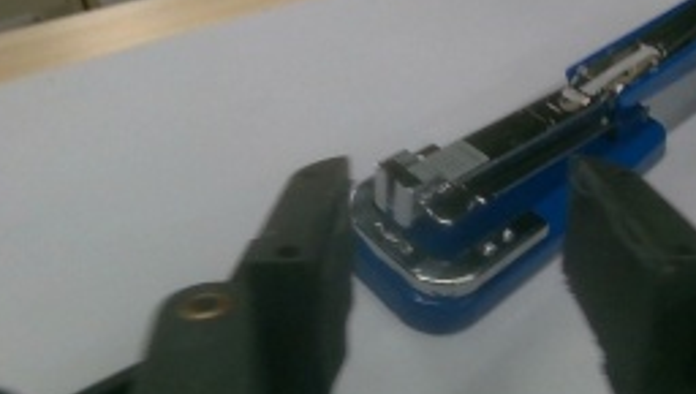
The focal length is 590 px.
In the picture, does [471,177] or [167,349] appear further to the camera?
[471,177]

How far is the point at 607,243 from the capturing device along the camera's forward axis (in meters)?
0.082

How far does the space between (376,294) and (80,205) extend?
112mm

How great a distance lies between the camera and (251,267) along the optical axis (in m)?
0.078

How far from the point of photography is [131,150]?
238 millimetres

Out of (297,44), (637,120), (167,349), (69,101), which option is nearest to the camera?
(167,349)

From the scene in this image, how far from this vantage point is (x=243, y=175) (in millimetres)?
225

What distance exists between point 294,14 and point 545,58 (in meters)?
0.134

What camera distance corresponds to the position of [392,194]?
16.5cm

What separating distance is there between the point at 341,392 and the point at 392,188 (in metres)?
0.056

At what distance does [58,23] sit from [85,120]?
0.483 ft

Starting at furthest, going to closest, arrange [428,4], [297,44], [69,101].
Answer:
[428,4] → [297,44] → [69,101]

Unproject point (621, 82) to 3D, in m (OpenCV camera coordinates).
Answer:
(0.100, -0.042, 0.206)

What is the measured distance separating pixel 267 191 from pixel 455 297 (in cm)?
8.4

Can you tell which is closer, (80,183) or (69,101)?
(80,183)

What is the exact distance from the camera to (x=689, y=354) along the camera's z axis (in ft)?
0.231

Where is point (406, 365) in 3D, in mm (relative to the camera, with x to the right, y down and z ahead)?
(17, 47, 165)

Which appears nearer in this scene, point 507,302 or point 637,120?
point 507,302

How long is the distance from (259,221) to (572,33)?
0.645ft

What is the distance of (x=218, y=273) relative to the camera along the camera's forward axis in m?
0.191

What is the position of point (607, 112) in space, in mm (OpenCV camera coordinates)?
(94, -30, 205)

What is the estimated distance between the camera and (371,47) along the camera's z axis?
0.291m

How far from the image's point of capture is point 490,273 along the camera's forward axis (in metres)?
0.171
